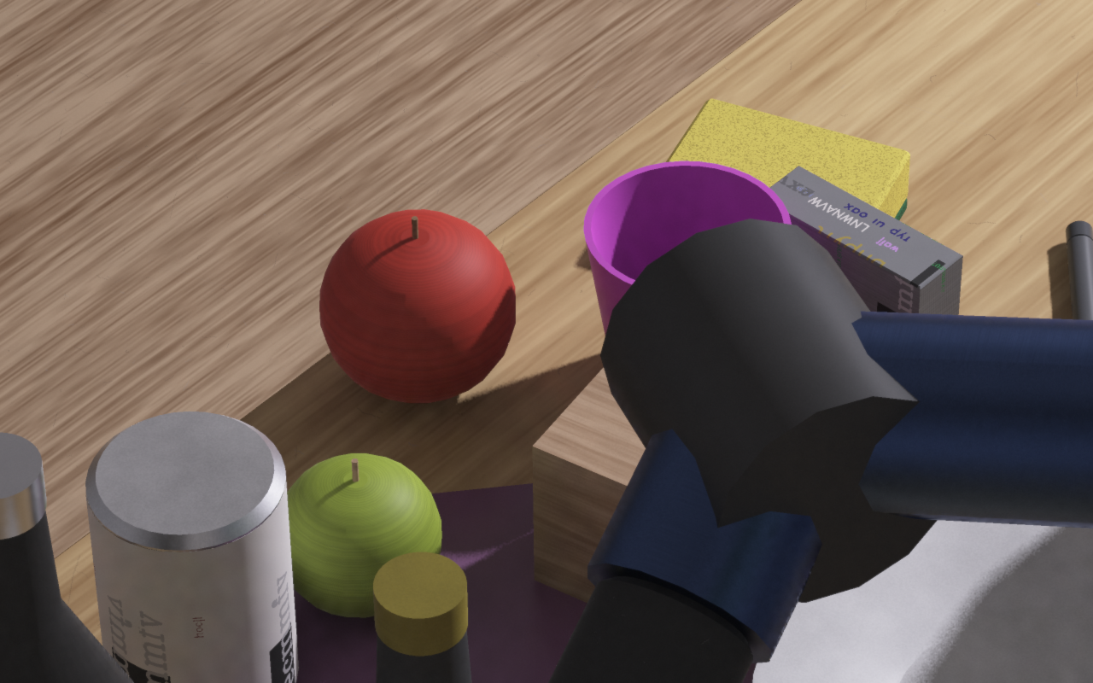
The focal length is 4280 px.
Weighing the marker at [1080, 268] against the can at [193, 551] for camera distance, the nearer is the can.
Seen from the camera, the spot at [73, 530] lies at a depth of 9 ft.
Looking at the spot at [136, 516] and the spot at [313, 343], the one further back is the spot at [313, 343].
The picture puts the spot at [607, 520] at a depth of 5 ft.
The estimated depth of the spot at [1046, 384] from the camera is 4 ft.
